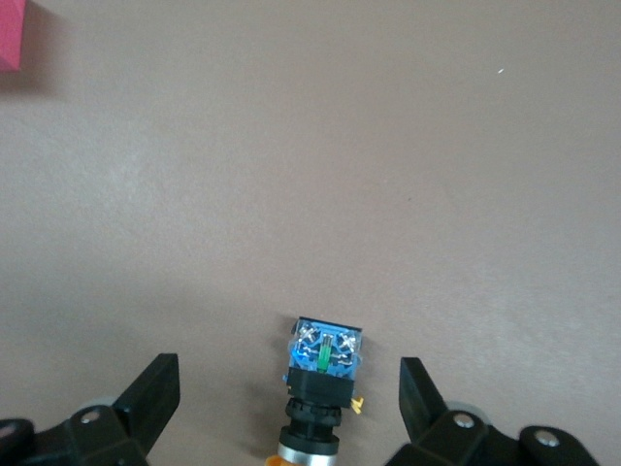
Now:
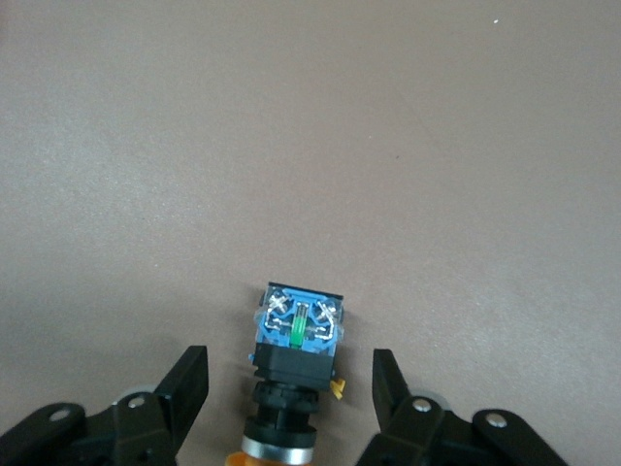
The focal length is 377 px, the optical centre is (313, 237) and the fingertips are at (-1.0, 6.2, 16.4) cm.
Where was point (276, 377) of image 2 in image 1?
[306, 396]
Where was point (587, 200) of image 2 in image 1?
[581, 238]
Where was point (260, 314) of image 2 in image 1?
[292, 343]
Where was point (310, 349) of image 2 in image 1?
[334, 373]
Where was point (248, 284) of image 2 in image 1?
[280, 313]
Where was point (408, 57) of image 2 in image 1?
[419, 107]
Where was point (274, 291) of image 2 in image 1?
[303, 323]
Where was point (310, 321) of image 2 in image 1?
[334, 350]
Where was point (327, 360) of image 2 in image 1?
[348, 382]
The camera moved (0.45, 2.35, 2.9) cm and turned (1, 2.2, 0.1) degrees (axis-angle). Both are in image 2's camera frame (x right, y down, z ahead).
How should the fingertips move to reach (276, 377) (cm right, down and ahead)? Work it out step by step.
In image 1: (306, 396)
Lens distortion: small
Without the rotation = (306, 396) rotated by (-1, -2.2, -0.1) degrees = (292, 404)
Shift in y = 404 − 377 = 27 px
Pixels from centre = 404 − 237 = 167 px
Depth = (focal length × move down − pixels from centre × move ahead) / shift = (377 × 2.35 − 167 × 2.9) / 27 = (885.95 − 484.3) / 27 = 401.65 / 27 = 14.9 cm
Right of the camera = (x − centre x) × depth / focal length = (276 − 313) × 14.9 / 377 = -1.5 cm
Down from the camera = (y − centre y) × depth / focal length = (377 − 237) × 14.9 / 377 = 5.5 cm
From the fingertips = (right, down, depth) − fingertips = (-1.5, 5.5, 14.9) − (-1.0, 6.2, 16.4) = (-0.5, -0.7, -1.5) cm
Between the fingers? yes
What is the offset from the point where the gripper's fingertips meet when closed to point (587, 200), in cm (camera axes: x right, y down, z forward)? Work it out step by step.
In image 1: (581, 238)
Lens distortion: small
Without the rotation = (581, 238) rotated by (-1, -2.2, -0.1) degrees = (560, 244)
Shift in y = 244 − 200 = 44 px
Pixels from centre = 244 − 237 = 7 px
Depth = (focal length × move down − pixels from centre × move ahead) / shift = (377 × 2.35 − 7 × 2.9) / 44 = (885.95 − 20.3) / 44 = 865.65 / 44 = 19.7 cm
Right of the camera ≈ 14.5 cm
Down from the camera ≈ -1.9 cm
From the fingertips = (right, down, depth) − fingertips = (14.5, -1.9, 19.7) − (-1.0, 6.2, 16.4) = (15.5, -8.1, 3.3) cm
Between the fingers? no
